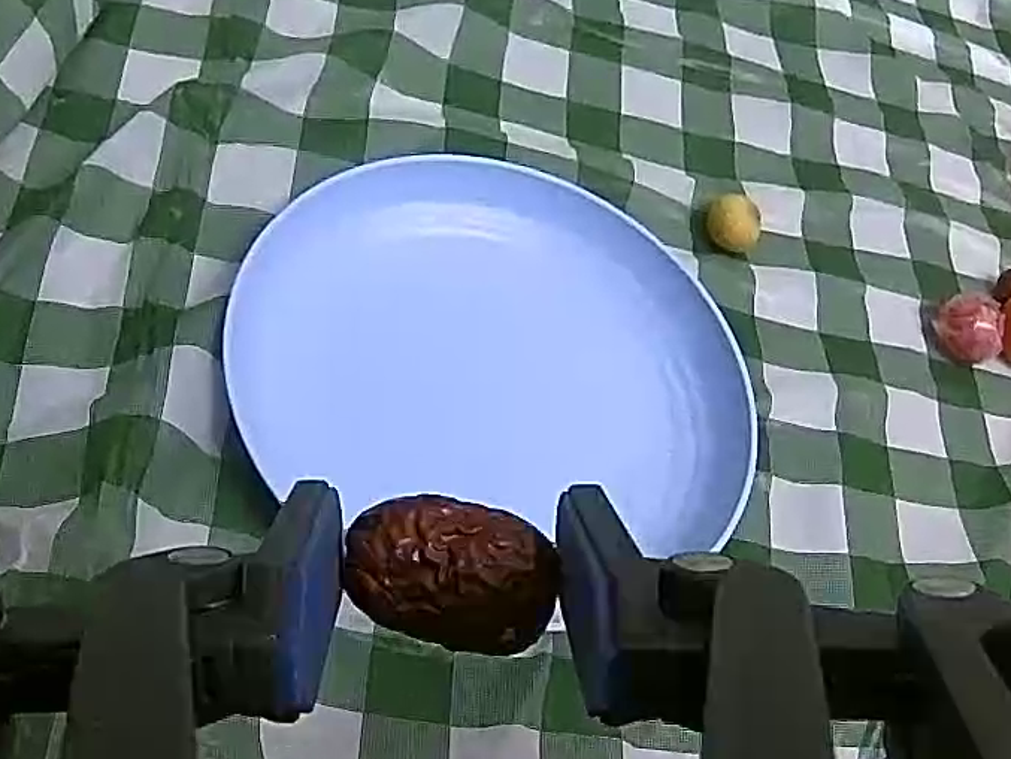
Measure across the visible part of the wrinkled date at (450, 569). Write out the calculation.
Actual size ≈ 1.9 cm
Edges: (430, 643), (470, 502)
Size in pixels = sqrt((470 - 430)^2 + (643 - 502)^2) = 147 px
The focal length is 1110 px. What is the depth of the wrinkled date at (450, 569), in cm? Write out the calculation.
Depth = focal length * actual size / size in pixels = 1110 * 1.9 / 147 = 14.3 cm
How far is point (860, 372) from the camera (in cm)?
46.2
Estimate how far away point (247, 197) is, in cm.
43.0
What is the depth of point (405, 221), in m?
0.437
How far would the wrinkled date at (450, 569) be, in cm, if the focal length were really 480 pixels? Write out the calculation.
Depth = focal length * actual size / size in pixels = 480 * 1.9 / 147 = 6.2 cm
